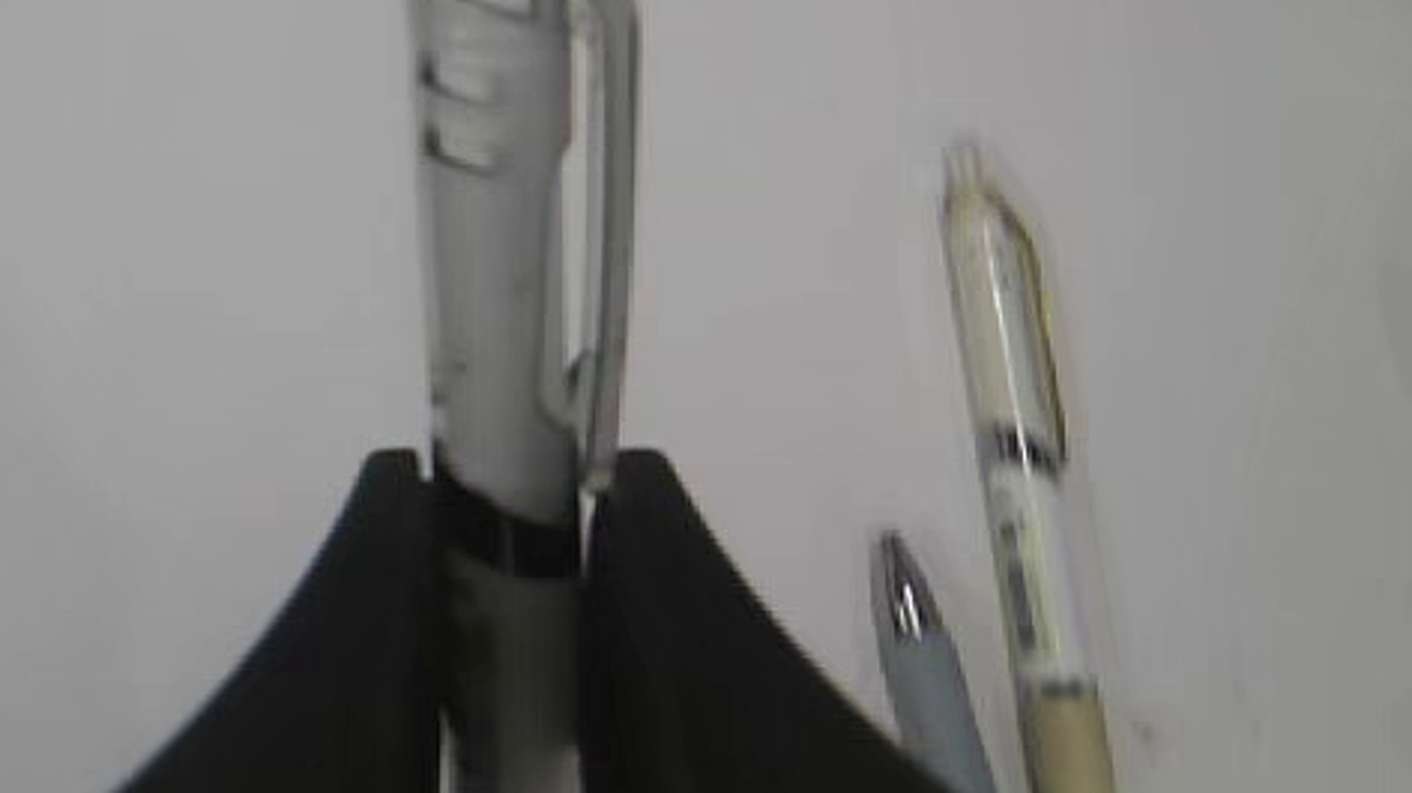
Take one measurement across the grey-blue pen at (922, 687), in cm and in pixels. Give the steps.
Real size ≈ 1.2 cm
Endpoints: (889, 697), (961, 676)
Size in the image = √((961 - 889)² + (697 - 676)²) = 75 px
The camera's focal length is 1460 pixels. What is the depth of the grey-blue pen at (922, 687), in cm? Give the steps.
Distance from the camera = focal length · real size / size in the image = 1460 · 1.2 / 75 = 23.4 cm
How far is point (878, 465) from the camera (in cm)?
26.2
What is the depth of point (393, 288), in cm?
27.1
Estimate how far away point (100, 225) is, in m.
0.275
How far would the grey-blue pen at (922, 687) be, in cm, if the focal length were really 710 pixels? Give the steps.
Distance from the camera = focal length · real size / size in the image = 710 · 1.2 / 75 = 11.4 cm
